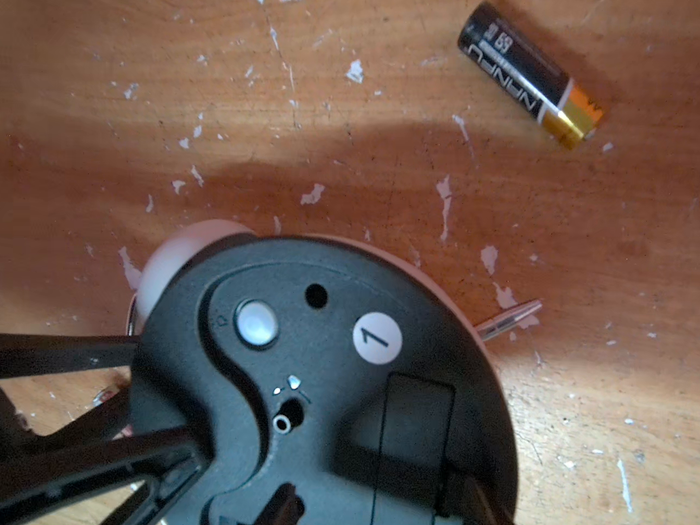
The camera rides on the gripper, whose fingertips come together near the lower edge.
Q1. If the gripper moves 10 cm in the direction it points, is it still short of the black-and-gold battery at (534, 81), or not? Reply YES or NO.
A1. NO.

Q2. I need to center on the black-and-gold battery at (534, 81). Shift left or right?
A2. Right.

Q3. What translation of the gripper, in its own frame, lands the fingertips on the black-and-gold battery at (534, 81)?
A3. Right by 4.4 cm, up by 9.2 cm and forward by 6.1 cm.

